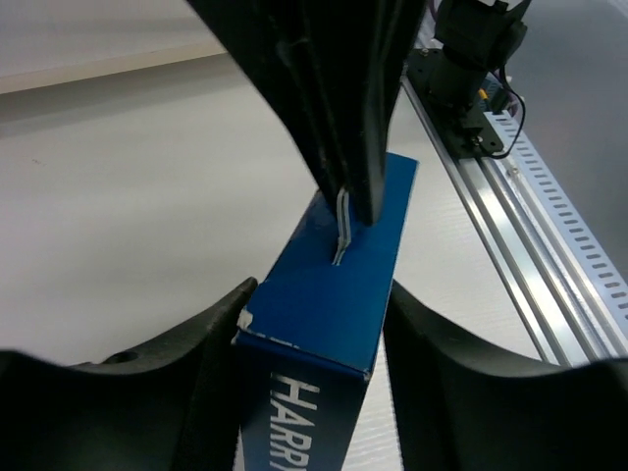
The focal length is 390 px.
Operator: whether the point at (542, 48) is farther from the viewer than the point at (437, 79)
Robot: yes
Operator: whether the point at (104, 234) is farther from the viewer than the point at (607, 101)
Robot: no
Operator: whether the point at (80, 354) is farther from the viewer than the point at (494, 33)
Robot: no
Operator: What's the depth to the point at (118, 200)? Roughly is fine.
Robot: 360 millimeters
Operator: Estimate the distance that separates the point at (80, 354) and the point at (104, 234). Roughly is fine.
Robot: 107 millimeters
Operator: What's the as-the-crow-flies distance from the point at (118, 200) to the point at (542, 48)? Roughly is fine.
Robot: 658 millimeters
